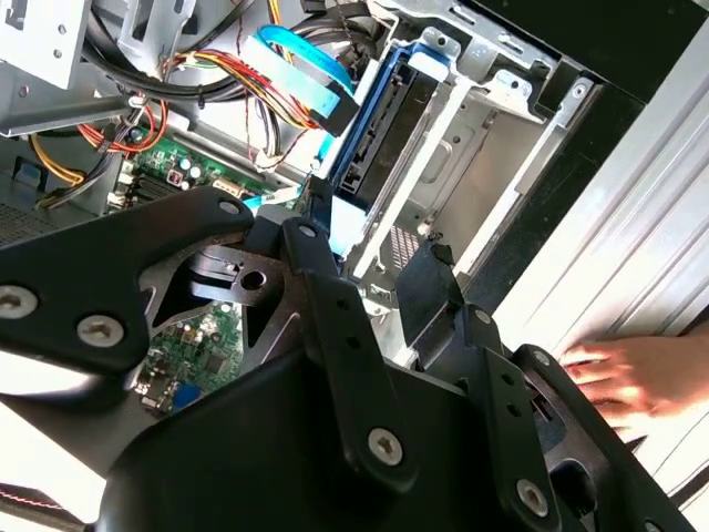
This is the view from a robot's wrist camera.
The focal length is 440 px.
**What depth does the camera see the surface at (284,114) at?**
Roughly 0.275m from the viewpoint.

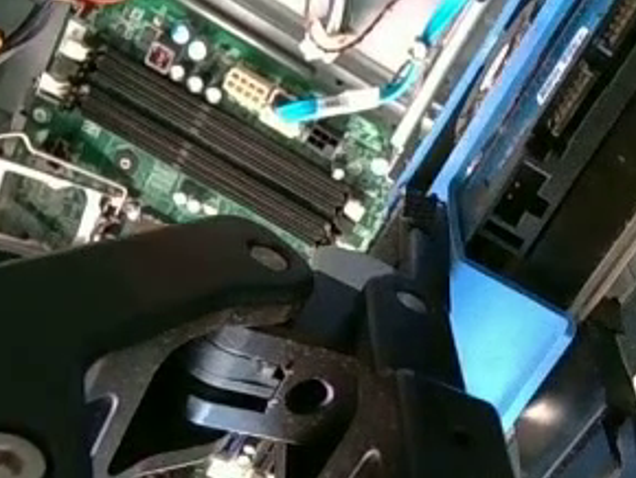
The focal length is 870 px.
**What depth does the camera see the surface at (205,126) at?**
Roughly 0.421m from the viewpoint.

